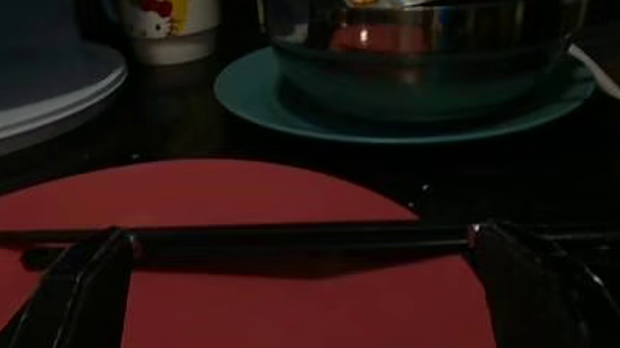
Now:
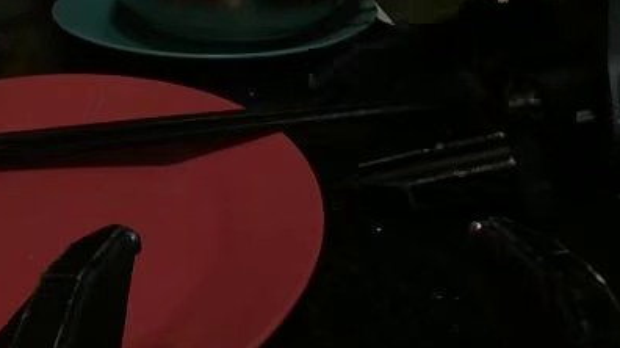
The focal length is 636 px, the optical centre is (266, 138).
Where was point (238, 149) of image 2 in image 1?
[400, 271]
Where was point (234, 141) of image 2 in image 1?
[395, 259]
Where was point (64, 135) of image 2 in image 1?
[196, 238]
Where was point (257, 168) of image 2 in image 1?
[422, 303]
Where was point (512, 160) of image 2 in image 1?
out of view
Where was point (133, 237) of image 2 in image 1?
on the gripper
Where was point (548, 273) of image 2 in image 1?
on the gripper
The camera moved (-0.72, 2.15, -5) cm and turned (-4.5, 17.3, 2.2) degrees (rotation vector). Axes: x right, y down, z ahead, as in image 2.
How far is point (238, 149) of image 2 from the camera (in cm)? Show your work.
In image 1: (400, 271)
Lens distortion: small
Without the rotation = (400, 271) rotated by (4.5, -17.3, -2.2) degrees = (209, 216)
Parallax in y = 216 - 149 = 67 px
Pixels from centre = 216 - 138 = 78 px
Depth = (focal length × move down - pixels from centre × move ahead) / parallax = (636 × 2.15 - 78 × (-5)) / 67 = (1367.4 - (-390)) / 67 = 1757.4 / 67 = 26.2 cm
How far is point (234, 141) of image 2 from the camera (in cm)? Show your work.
In image 1: (395, 259)
Lens distortion: small
Without the rotation = (395, 259) rotated by (4.5, -17.3, -2.2) degrees = (204, 205)
Parallax in y = 205 - 141 = 64 px
Pixels from centre = 205 - 138 = 67 px
Depth = (focal length × move down - pixels from centre × move ahead) / parallax = (636 × 2.15 - 67 × (-5)) / 64 = (1367.4 - (-335)) / 64 = 1702.4 / 64 = 26.6 cm
